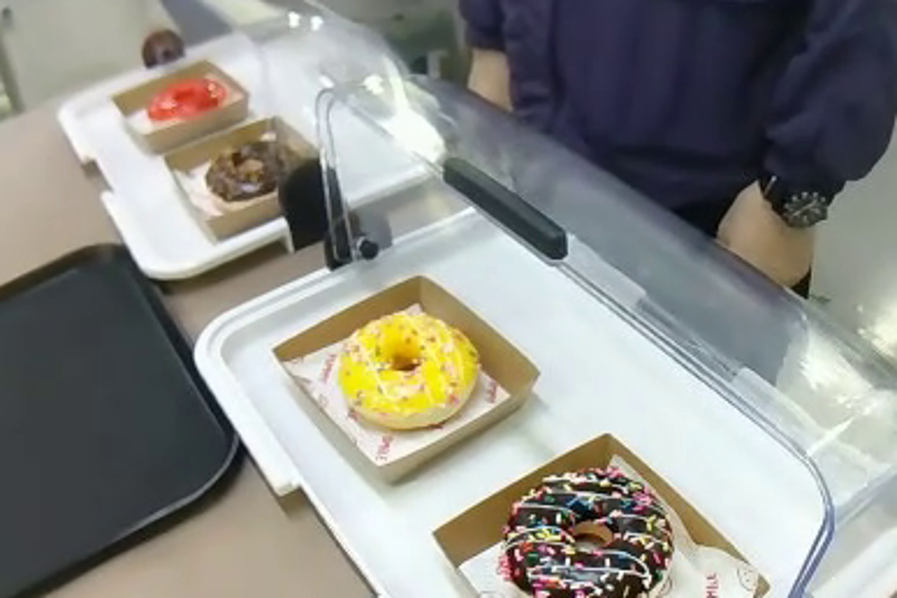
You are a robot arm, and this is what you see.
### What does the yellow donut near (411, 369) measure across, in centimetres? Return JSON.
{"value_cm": 9.3}

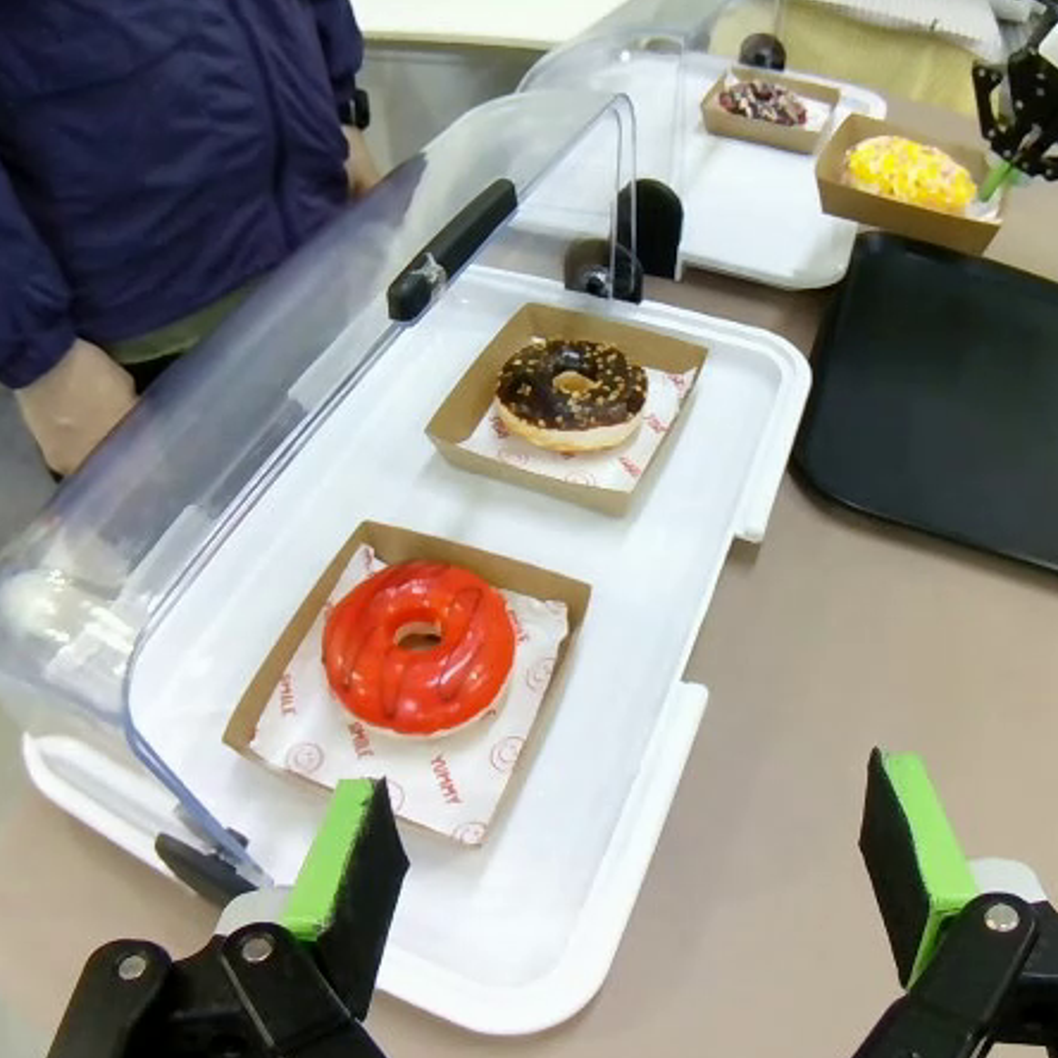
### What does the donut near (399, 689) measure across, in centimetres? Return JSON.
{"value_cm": 9.0}

